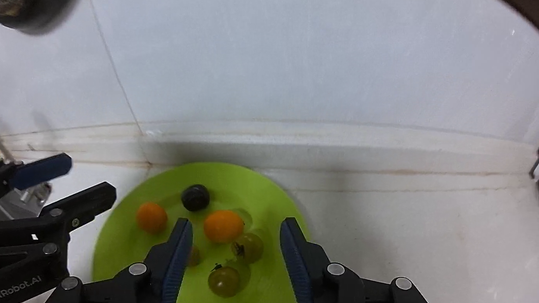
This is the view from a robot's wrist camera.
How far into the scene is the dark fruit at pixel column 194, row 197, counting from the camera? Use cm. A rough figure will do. 24cm
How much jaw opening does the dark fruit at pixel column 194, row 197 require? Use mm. 30mm
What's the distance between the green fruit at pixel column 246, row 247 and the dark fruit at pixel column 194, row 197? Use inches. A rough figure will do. 3in
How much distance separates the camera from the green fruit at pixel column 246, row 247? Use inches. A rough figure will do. 8in
